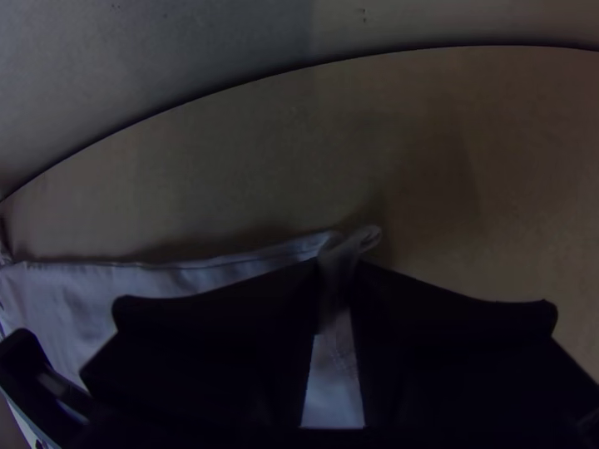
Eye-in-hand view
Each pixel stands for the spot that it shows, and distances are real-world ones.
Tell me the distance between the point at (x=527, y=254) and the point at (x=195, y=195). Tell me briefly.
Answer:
Best guess: 162 millimetres.
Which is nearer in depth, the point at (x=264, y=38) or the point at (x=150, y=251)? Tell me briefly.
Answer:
Closer: the point at (x=264, y=38)
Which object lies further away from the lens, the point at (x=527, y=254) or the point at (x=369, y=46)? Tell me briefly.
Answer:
I'd go with the point at (x=369, y=46).
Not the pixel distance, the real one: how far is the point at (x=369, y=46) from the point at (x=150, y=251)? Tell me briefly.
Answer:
My estimate is 164 millimetres.
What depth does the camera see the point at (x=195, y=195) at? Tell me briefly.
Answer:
About 139 millimetres from the camera.
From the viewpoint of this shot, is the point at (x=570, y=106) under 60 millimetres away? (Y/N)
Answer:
N
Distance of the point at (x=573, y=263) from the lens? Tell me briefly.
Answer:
It's 91 millimetres away.
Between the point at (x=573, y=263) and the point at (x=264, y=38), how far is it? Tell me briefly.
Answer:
About 195 millimetres apart.
